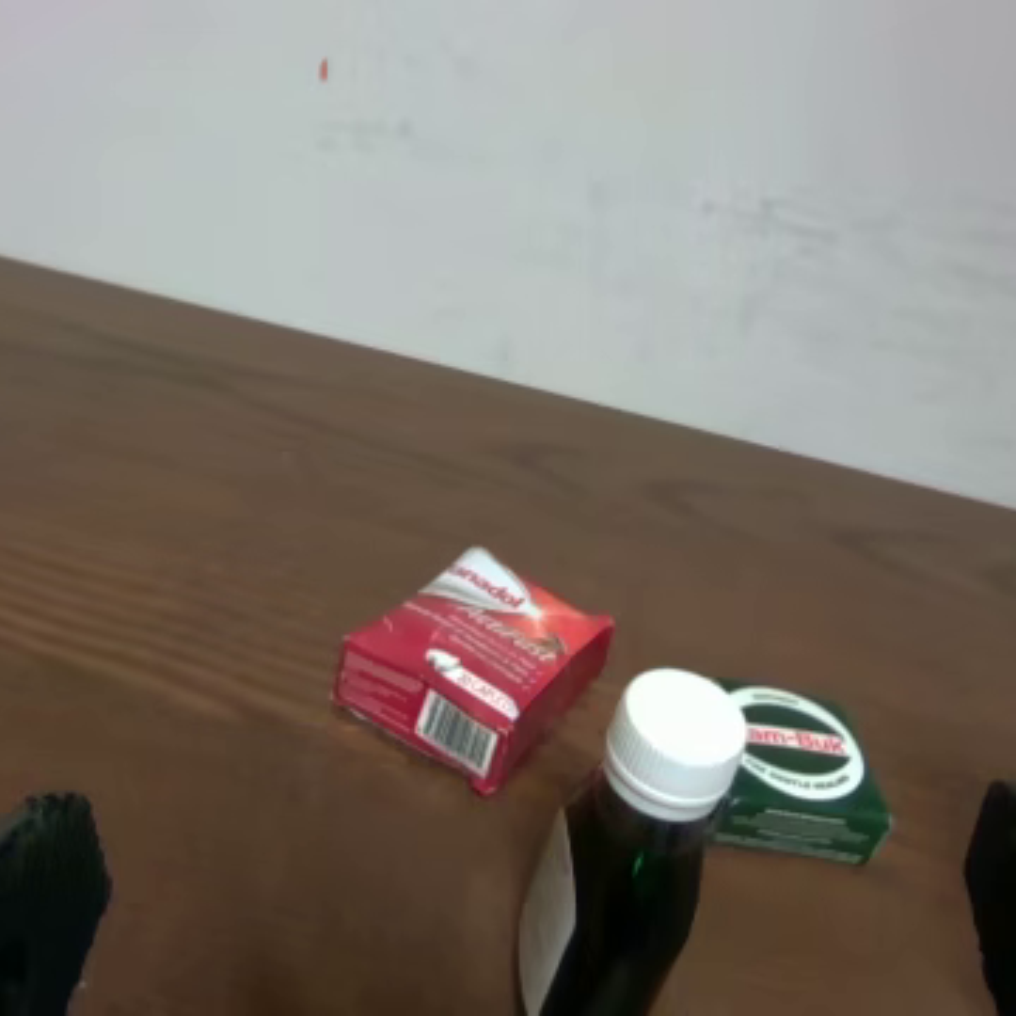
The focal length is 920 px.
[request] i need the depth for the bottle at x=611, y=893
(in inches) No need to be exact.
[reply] Close to 9 inches.
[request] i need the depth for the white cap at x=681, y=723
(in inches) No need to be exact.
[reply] Close to 8 inches.
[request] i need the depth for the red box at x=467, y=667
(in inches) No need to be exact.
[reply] Close to 13 inches.
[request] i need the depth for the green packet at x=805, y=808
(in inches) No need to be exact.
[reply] Close to 12 inches.
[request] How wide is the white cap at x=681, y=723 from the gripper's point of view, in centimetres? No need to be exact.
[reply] That'd be about 3 centimetres.
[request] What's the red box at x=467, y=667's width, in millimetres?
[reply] It measures about 71 millimetres.
